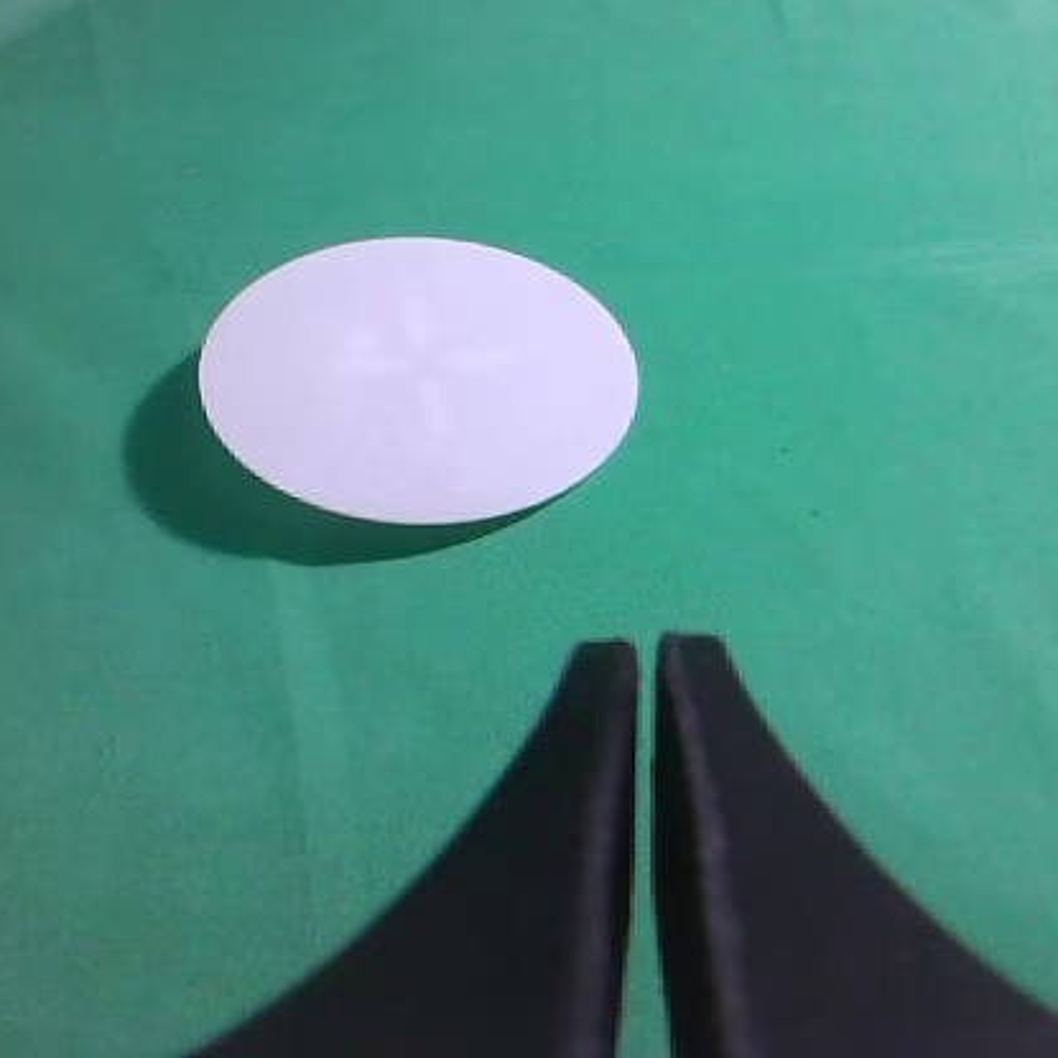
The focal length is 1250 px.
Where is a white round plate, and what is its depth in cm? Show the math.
Position in the image: (419, 378)
Edge pixels: (200, 381), (638, 381)
Size in the image = 638 - 200 = 438 px
True size ≈ 11.8 cm
Distance = focal length × true size / size in the image = 1250 × 11.8 / 438 = 33.7 cm
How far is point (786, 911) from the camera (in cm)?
7.4
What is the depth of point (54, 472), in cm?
32.8
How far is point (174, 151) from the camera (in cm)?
46.0
